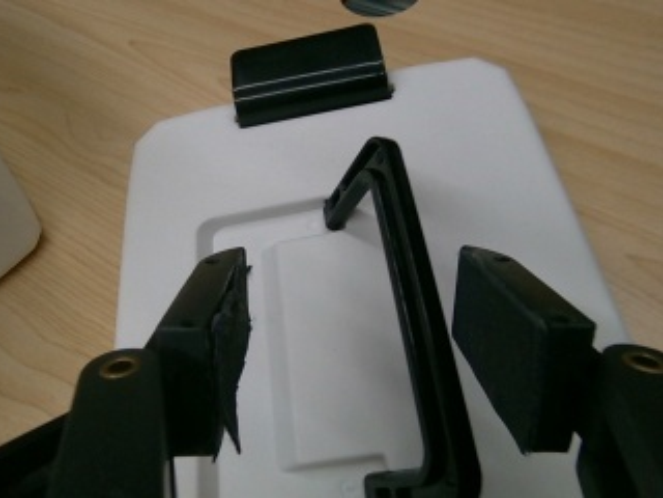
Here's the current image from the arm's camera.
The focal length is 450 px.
how far away is the spot at pixel (x=431, y=160) from the camera in this shot
Answer:
The estimated depth of the spot at pixel (x=431, y=160) from the camera is 18.3 centimeters.
how far away is the spot at pixel (x=585, y=81) from the camera in this shot
Answer:
The estimated depth of the spot at pixel (x=585, y=81) from the camera is 22.4 centimeters.
how far away is the spot at pixel (x=88, y=343) from the camera in this shot
Answer:
The estimated depth of the spot at pixel (x=88, y=343) from the camera is 19.3 centimeters.
how far away is the spot at pixel (x=170, y=279) from the camera in this shot
Answer:
The estimated depth of the spot at pixel (x=170, y=279) from the camera is 17.3 centimeters.
how far away is the spot at pixel (x=494, y=115) from the camera in this shot
Answer:
The estimated depth of the spot at pixel (x=494, y=115) from the camera is 19.0 centimeters.
how far away is the spot at pixel (x=150, y=418) from the camera in this shot
Answer:
The estimated depth of the spot at pixel (x=150, y=418) from the camera is 5.7 centimeters.
Where along the depth axis is the spot at pixel (x=181, y=125), counting from the camera?
Answer:
The spot at pixel (x=181, y=125) is at a depth of 20.5 centimeters.
